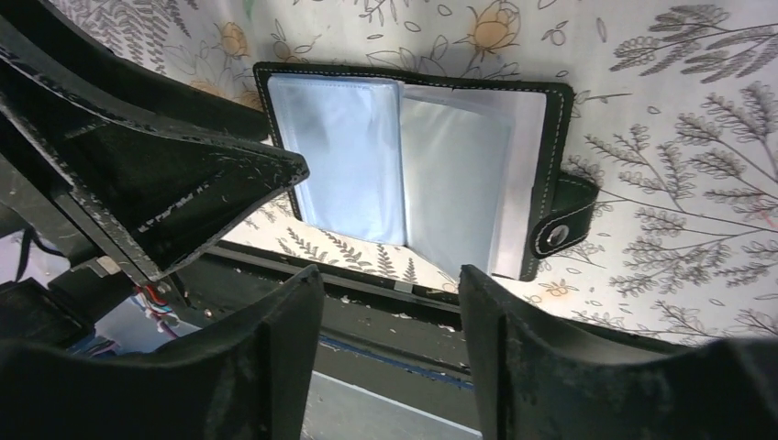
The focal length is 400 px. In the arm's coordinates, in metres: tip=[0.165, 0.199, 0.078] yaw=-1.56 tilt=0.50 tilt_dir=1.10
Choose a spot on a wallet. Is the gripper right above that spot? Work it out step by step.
Wallet: pixel (430, 150)
Spot straight below the gripper: (445, 194)
Gap right in the picture: about -0.009 m
Gap up in the picture: about 0.021 m
Picture right, in the arm's axes = (cos(yaw), sin(yaw)) = (cos(-1.56), sin(-1.56)) = (0.011, -1.000)
Picture up, in the arm's axes = (-sin(yaw), cos(yaw)) = (1.000, 0.011)
Move = gap right * picture right + gap up * picture up = -0.009 * (0.011, -1.000) + 0.021 * (1.000, 0.011) = (0.021, 0.009) m
New position = tip + move = (0.165, 0.199) + (0.021, 0.009) = (0.186, 0.208) m
Distance to move = sqrt(0.021^2 + 0.009^2) = 0.023 m
Lined up (within 0.02 m)? 0.023 >= 0.02, so no
